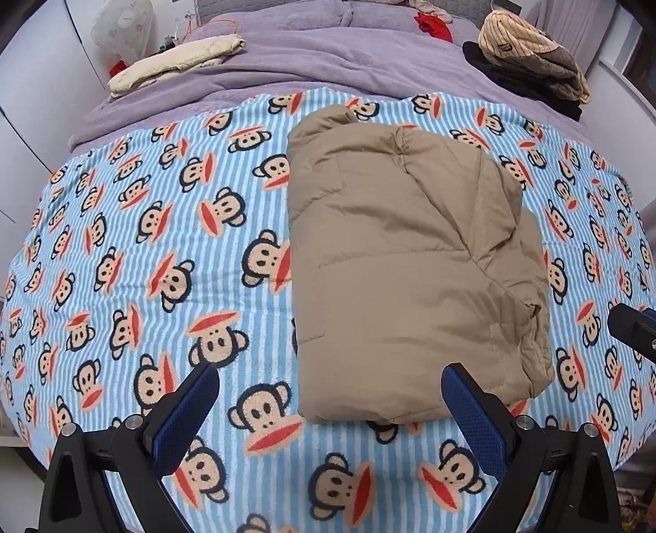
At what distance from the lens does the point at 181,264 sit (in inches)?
13.10

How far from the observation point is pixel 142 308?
31.2cm

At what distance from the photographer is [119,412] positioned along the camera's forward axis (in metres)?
0.233

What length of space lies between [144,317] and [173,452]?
1.046 ft

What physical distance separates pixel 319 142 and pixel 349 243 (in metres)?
0.139

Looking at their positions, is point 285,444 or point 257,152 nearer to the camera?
point 285,444

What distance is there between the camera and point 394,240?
217 mm

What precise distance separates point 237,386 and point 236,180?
0.300 metres

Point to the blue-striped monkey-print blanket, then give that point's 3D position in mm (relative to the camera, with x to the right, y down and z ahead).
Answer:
(152, 251), at (-263, -27, 345)

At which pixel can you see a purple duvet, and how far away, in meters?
(327,63), 0.537 meters

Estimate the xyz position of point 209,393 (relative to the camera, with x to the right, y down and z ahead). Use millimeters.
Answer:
(-51, 53, 99)

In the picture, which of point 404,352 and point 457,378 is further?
point 404,352

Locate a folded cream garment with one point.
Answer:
[174,63]

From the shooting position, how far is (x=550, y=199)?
14.79 inches

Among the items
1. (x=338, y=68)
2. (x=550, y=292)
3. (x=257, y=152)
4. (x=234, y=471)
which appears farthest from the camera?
(x=338, y=68)

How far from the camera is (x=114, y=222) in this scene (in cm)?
37.2

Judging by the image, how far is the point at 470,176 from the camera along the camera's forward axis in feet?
0.741

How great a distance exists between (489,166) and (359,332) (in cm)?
21.1

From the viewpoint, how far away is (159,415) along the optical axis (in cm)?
6.7

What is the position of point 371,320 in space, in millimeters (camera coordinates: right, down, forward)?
(32, 40, 195)

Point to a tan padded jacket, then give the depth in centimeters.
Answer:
(415,268), 20.6 centimeters
